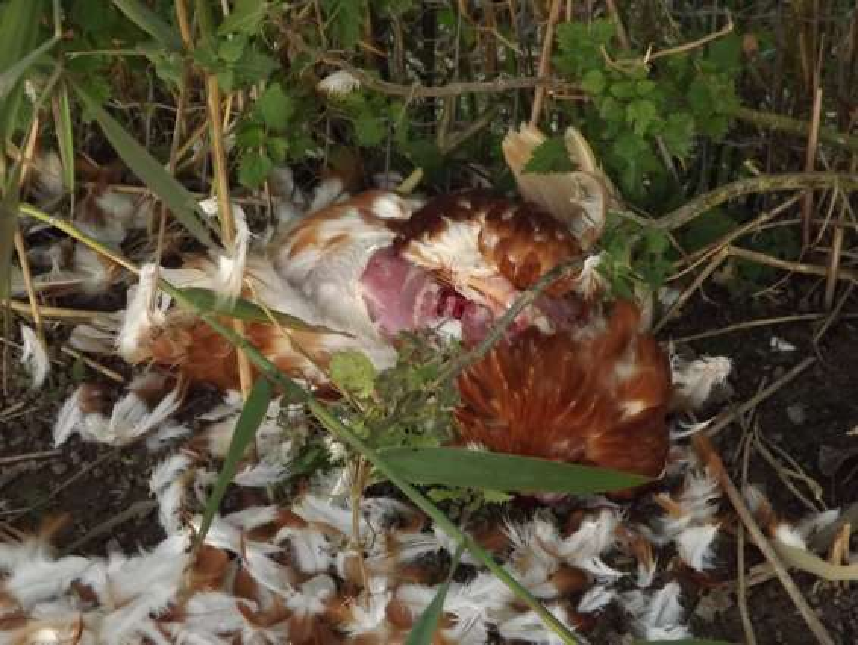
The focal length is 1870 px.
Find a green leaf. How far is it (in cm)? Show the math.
Location: (502, 472)
Opposite edges: (384, 457), (645, 481)
Span in the image = sqrt((645 - 384)^2 + (481 - 457)^2) = 262 px
Actual span ≈ 15.7 cm
Distance from the camera = focal length * actual span / span in the image = 1870 * 15.7 / 262 = 112.1 cm
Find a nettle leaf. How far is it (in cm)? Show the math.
Location: (549, 158)
Opposite edges: (525, 167), (567, 151)
Span in the image = sqrt((567 - 525)^2 + (167 - 151)^2) = 45 px
Actual span ≈ 3.4 cm
Distance from the camera = focal length * actual span / span in the image = 1870 * 3.4 / 45 = 141.3 cm
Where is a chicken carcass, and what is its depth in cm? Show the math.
Location: (460, 293)
Opposite edges: (169, 270), (664, 357)
Span in the image = sqrt((664 - 169)^2 + (357 - 270)^2) = 503 px
Actual span ≈ 37.5 cm
Distance from the camera = focal length * actual span / span in the image = 1870 * 37.5 / 503 = 139.4 cm
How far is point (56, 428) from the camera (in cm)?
145.1
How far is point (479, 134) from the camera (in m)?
1.58
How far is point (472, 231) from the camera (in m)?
1.41
